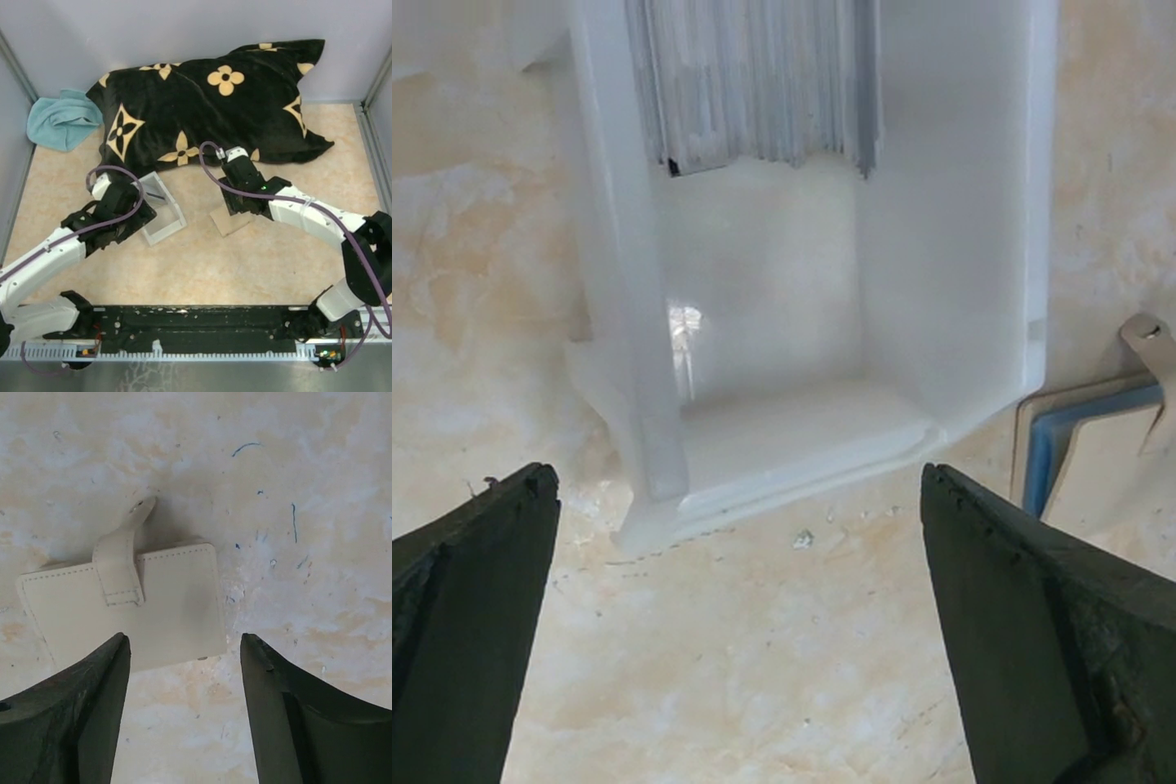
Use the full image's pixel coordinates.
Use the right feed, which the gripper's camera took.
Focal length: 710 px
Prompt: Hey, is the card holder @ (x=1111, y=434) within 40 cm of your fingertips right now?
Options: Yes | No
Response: Yes

